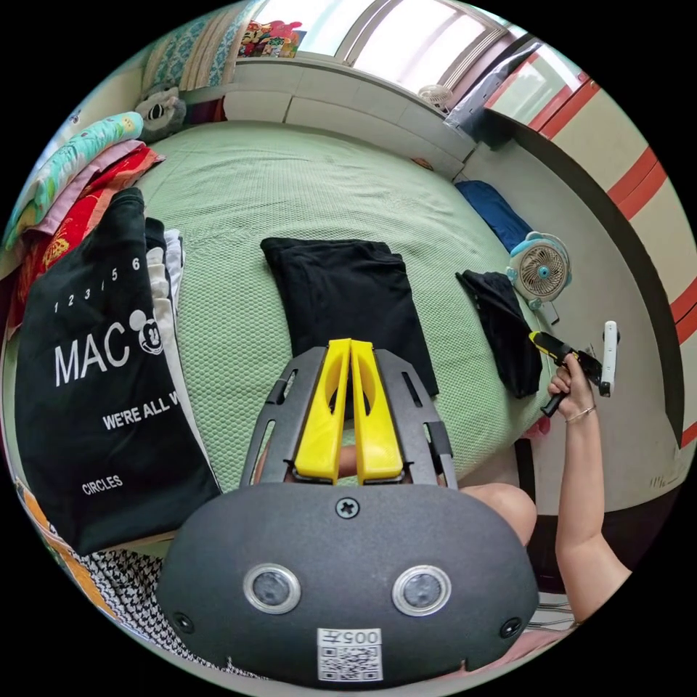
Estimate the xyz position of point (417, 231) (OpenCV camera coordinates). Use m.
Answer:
(0.198, -0.379, 0.547)

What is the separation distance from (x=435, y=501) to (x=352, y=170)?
96.3 centimetres

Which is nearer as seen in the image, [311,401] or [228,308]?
[311,401]

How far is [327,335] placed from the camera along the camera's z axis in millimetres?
313

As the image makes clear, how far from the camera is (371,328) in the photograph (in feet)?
1.15

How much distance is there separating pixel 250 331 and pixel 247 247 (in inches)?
6.79

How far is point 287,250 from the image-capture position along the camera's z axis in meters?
0.32

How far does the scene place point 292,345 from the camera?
29.9 cm

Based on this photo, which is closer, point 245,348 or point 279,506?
point 279,506

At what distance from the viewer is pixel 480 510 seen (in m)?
0.04

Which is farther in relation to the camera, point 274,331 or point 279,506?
point 274,331

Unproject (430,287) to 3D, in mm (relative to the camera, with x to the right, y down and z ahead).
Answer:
(192, -167, 471)

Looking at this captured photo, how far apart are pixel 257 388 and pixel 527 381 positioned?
0.65 m

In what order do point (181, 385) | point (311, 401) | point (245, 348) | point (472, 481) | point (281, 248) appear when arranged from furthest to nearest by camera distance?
point (472, 481) > point (281, 248) > point (245, 348) > point (181, 385) > point (311, 401)

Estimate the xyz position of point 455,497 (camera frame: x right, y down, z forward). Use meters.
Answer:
(0.031, 0.043, 0.048)

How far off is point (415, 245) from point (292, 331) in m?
0.43

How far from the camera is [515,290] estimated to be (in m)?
0.71

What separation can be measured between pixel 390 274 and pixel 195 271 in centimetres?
36.8

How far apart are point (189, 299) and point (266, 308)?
13.1 cm

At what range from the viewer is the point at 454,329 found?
1.475 feet

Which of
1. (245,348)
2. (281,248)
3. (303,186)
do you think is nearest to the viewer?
(245,348)

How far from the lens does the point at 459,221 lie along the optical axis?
769mm

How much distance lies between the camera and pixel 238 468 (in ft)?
0.75
